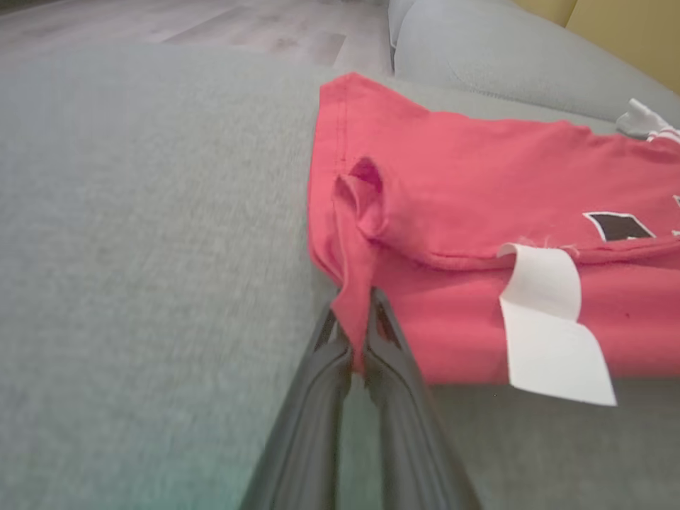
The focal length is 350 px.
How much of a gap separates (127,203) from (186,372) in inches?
3.46

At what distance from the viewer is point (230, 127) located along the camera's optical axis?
212 mm

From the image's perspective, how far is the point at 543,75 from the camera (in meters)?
0.55

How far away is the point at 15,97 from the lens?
22.4 centimetres

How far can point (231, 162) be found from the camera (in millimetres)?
184

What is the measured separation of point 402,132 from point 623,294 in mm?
145

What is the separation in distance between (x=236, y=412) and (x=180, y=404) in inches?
0.65

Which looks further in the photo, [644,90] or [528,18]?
[528,18]

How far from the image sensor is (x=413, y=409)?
6.4cm

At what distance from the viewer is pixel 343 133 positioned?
19.9 cm

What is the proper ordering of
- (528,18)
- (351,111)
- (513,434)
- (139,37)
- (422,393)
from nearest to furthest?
(422,393) < (513,434) < (351,111) < (528,18) < (139,37)

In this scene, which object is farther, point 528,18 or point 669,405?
point 528,18

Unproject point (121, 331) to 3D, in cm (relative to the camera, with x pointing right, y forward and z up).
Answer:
(-7.2, 11.5, -2.6)

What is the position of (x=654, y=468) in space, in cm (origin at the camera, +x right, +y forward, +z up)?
(10.4, 10.2, -7.1)

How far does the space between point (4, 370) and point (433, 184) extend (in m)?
0.18

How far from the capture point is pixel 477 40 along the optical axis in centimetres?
68.2

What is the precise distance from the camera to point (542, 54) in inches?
24.90

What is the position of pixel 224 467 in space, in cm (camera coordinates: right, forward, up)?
(-3.2, 9.4, -5.9)

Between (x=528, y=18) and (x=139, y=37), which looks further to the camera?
(x=139, y=37)

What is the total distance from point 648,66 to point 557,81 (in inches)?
22.12

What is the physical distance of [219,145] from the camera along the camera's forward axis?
0.20 meters

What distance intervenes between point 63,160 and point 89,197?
3.8 centimetres

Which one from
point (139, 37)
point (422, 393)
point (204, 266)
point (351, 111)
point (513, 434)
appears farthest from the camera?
point (139, 37)
